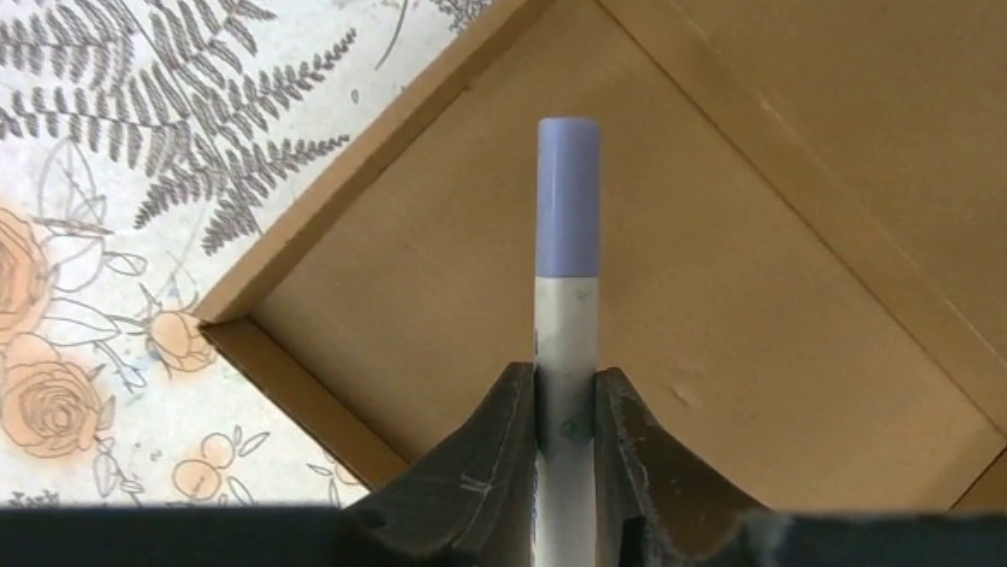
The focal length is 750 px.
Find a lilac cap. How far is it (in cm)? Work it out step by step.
Location: (568, 255)
Edge pixels: (568, 118), (568, 276)
Span in the image = 276 − 118 = 158 px
Actual span ≈ 3.0 cm
Depth = focal length × actual span ÷ span in the image = 750 × 3.0 ÷ 158 = 14.2 cm
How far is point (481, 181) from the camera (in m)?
0.206
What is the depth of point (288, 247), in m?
0.176
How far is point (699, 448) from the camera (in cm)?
21.8
